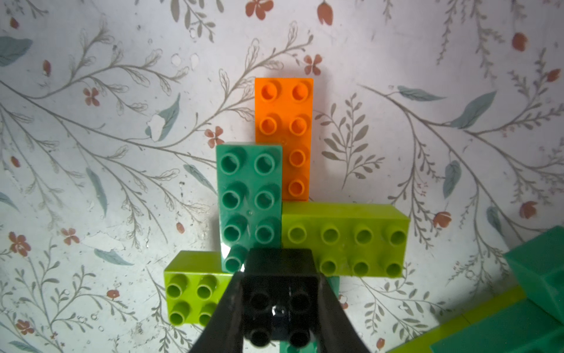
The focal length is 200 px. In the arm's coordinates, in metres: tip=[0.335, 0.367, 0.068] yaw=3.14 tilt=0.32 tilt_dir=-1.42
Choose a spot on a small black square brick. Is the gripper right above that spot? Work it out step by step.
Small black square brick: pixel (279, 318)
Where the gripper would land: (281, 285)
Offset right in the image ≈ 0.000 m
Offset up in the image ≈ -0.002 m
Image right, in the arm's axes = (cos(yaw), sin(yaw)) = (cos(3.14), sin(3.14)) = (-1.000, 0.002)
Image up, in the arm's axes = (-sin(yaw), cos(yaw)) = (-0.002, -1.000)
Move = offset right · image right + offset up · image up = 0.000 · (-1.000, 0.002) + (-0.002) · (-0.002, -1.000) = (0.000, 0.002) m
Goal = tip + move = (0.335, 0.367) + (0.000, 0.002) = (0.335, 0.369) m
Length of the move = √(0.000² + 0.002²) = 0.002 m
Lined up (within 0.02 m)? 0.002 < 0.02, so yes
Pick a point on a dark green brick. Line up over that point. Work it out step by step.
Dark green brick: pixel (248, 196)
Where the gripper would land: (281, 285)
Offset right in the image ≈ -0.016 m
Offset up in the image ≈ 0.040 m
Image right, in the arm's axes = (cos(yaw), sin(yaw)) = (cos(3.14), sin(3.14)) = (-1.000, 0.002)
Image up, in the arm's axes = (-sin(yaw), cos(yaw)) = (-0.002, -1.000)
Move = offset right · image right + offset up · image up = -0.016 · (-1.000, 0.002) + 0.040 · (-0.002, -1.000) = (0.016, -0.040) m
Goal = tip + move = (0.335, 0.367) + (0.016, -0.040) = (0.351, 0.327) m
Length of the move = √(0.016² + (-0.040)²) = 0.043 m
Lined up already (within 0.02 m)? 0.043 ≥ 0.02, so no
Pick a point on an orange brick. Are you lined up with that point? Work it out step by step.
Orange brick: pixel (283, 122)
Where the gripper would land: (281, 285)
Offset right in the image ≈ 0.000 m
Offset up in the image ≈ 0.074 m
Image right, in the arm's axes = (cos(yaw), sin(yaw)) = (cos(3.14), sin(3.14)) = (-1.000, 0.002)
Image up, in the arm's axes = (-sin(yaw), cos(yaw)) = (-0.002, -1.000)
Move = offset right · image right + offset up · image up = 0.000 · (-1.000, 0.002) + 0.074 · (-0.002, -1.000) = (0.000, -0.074) m
Goal = tip + move = (0.335, 0.367) + (0.000, -0.074) = (0.335, 0.293) m
Length of the move = √(0.000² + (-0.074)²) = 0.074 m
Lined up (within 0.02 m)? 0.074 ≥ 0.02, so no
